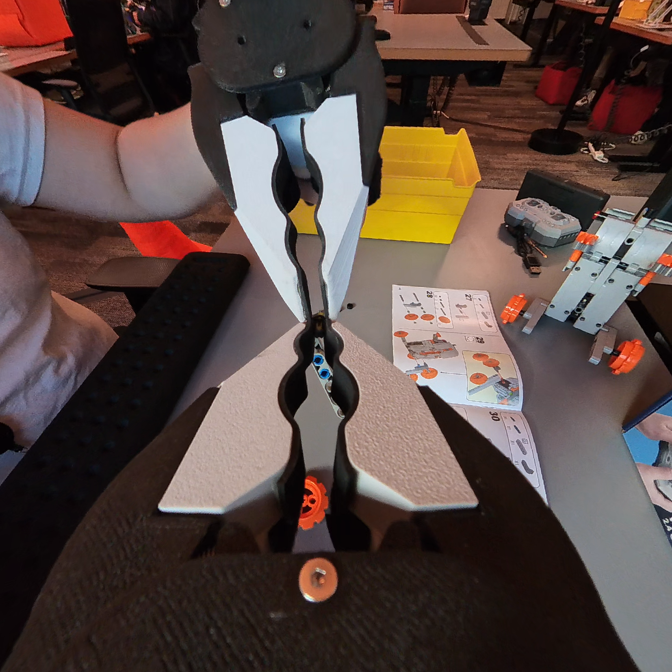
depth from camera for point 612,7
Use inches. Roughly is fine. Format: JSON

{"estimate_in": 88}

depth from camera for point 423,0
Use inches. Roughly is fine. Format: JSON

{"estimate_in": 85}

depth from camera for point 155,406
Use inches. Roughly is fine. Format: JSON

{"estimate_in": 12}

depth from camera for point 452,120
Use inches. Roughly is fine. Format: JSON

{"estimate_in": 131}

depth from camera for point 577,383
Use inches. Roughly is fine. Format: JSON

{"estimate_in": 14}

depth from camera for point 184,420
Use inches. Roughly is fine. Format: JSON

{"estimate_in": 3}

